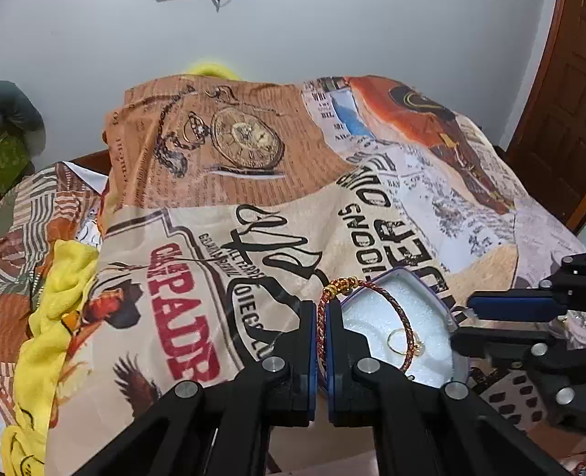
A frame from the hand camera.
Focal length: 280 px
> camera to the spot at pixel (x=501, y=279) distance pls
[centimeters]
I'd estimate 18.8 cm.
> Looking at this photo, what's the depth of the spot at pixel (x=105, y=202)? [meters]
Approximately 0.411 m.
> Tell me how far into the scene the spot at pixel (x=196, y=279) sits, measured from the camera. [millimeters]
The spot at pixel (x=196, y=279) sits about 208 mm away.
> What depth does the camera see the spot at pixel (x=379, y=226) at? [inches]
It's about 10.0 in away.
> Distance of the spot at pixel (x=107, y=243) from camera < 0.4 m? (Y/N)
Y
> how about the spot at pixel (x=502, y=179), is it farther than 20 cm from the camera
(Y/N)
Y
